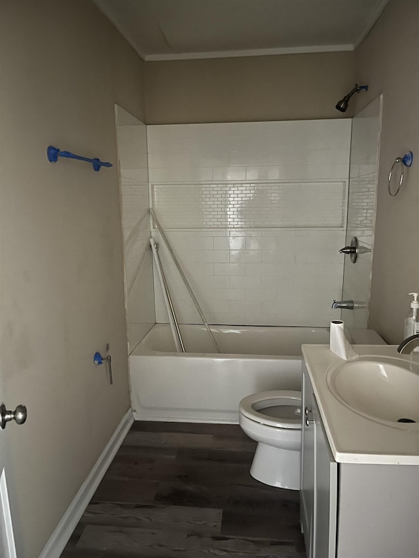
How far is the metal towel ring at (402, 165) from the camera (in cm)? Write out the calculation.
Edge pixels: (410, 151), (388, 195)
Real span ≈ 22.3 cm
Apparent span = sqrt((410 - 388)^2 + (195 - 151)^2) = 49 px
Focal length ≈ 440 px
Depth = focal length * real span / apparent span = 440 * 22.3 / 49 = 200.2 cm
